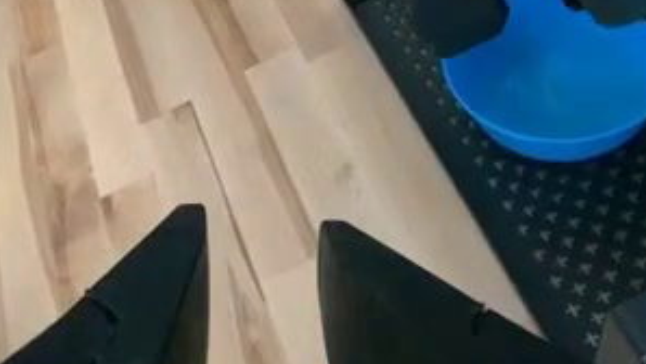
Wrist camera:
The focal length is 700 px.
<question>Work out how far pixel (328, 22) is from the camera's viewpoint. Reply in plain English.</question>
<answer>Depth: 50.7 centimetres.</answer>
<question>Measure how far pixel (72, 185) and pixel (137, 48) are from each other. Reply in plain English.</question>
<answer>About 12.4 centimetres apart.</answer>
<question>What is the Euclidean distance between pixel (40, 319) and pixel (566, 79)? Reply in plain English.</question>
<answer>Just about 36.3 centimetres.</answer>
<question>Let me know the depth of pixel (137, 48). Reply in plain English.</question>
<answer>Somewhere near 54.6 centimetres.</answer>
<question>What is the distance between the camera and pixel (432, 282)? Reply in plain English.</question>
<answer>About 8.7 centimetres from the camera.</answer>
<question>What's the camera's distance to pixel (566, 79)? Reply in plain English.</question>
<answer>Roughly 42.9 centimetres from the viewpoint.</answer>
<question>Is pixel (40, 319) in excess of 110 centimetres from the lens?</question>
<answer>No.</answer>
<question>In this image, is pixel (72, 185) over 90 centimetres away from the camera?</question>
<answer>No.</answer>
